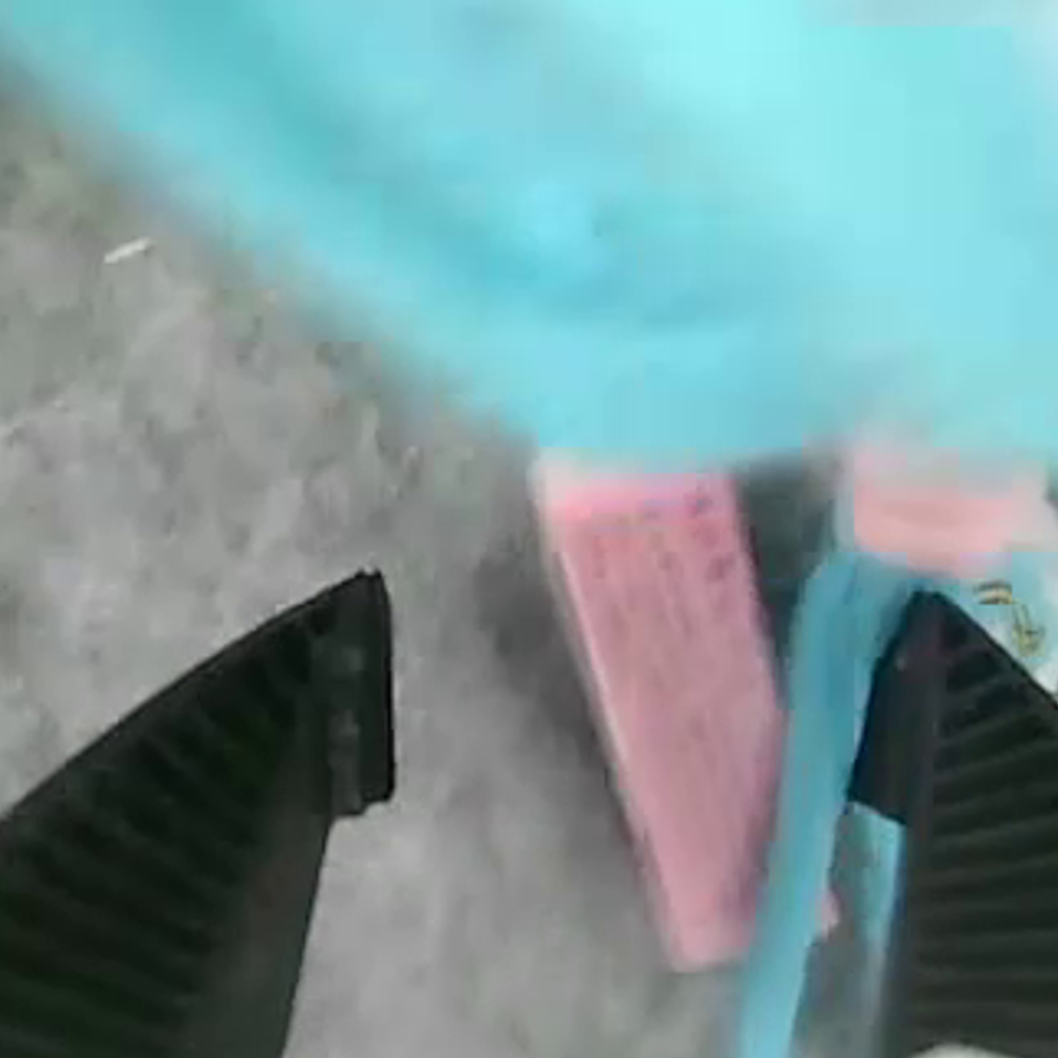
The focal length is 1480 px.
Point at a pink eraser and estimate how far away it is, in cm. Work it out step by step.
Location: (652, 550)
Edge pixels: (600, 722), (772, 679)
Apparent size = √((772 - 600)² + (722 - 679)²) = 177 px
Actual size ≈ 1.6 cm
Distance from the camera = focal length × actual size / apparent size = 1480 × 1.6 / 177 = 13.4 cm
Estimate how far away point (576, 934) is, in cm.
15.7
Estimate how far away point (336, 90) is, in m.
0.13
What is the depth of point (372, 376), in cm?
13.8
